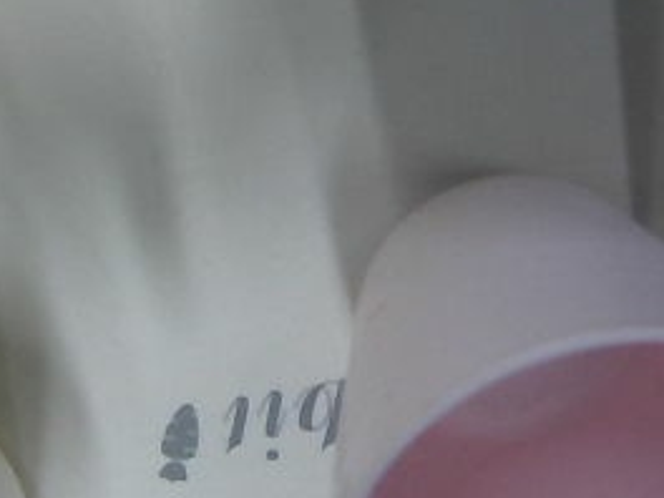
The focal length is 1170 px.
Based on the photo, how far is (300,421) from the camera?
0.759 ft

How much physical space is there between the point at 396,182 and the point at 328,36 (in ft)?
0.099

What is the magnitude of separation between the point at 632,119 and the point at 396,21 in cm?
4.7

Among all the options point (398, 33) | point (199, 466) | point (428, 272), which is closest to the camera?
point (428, 272)

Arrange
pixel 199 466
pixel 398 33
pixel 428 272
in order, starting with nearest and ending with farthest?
pixel 428 272
pixel 398 33
pixel 199 466

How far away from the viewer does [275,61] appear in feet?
0.665

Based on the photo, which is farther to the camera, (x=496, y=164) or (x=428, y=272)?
(x=496, y=164)

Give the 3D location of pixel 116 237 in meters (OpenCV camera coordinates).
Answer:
(-0.039, -0.002, 0.215)

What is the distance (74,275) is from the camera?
0.217 m

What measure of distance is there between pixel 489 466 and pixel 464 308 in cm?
7.2

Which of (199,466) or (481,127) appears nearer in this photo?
(481,127)

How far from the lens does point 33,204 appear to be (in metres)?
0.211

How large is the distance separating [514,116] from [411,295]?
5.1 centimetres

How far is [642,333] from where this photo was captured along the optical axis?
0.136m

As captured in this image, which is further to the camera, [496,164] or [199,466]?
[199,466]

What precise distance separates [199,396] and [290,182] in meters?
0.047

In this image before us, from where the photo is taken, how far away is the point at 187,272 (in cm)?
21.8

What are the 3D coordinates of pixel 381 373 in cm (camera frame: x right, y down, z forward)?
(0.7, 1.7, 16.1)

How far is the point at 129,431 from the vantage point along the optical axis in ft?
0.757

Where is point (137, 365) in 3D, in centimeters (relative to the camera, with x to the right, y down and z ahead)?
(-3.7, 2.2, 22.5)

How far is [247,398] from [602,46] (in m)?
0.094

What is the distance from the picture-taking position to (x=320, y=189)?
213 millimetres

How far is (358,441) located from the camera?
0.153 meters
